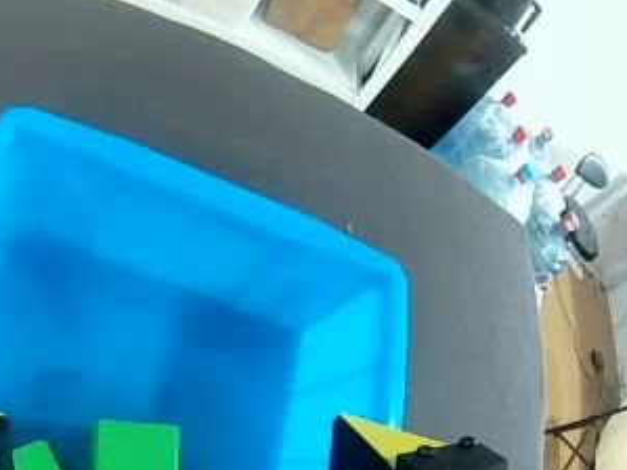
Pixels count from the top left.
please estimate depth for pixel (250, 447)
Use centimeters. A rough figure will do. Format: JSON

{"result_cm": 18}

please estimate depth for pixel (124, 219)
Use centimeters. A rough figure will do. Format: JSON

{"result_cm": 16}

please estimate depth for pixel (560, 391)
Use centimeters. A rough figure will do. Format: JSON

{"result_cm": 169}

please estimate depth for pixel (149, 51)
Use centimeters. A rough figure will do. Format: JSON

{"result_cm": 28}

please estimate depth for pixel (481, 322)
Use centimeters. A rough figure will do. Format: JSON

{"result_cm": 32}

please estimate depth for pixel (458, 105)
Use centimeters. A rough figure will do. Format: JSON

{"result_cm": 150}

